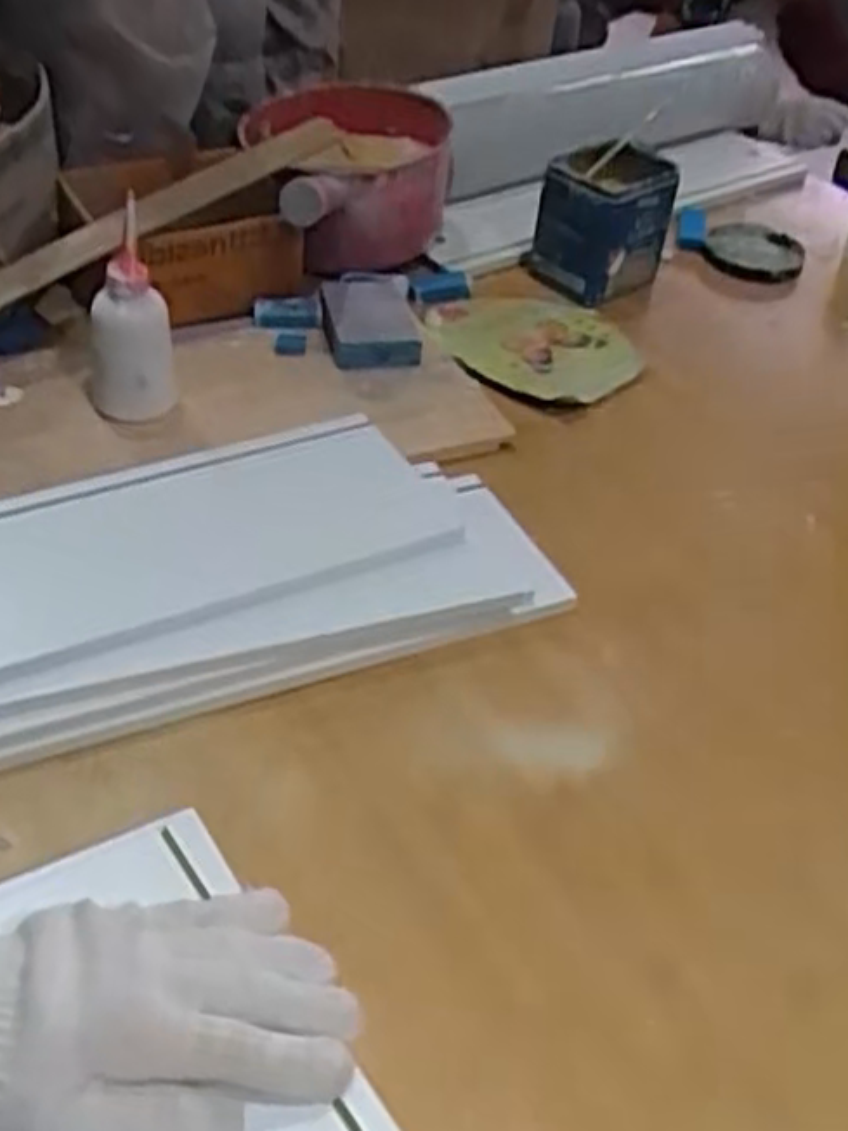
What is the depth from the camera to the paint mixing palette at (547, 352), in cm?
104.7
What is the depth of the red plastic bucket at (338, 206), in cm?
113.1
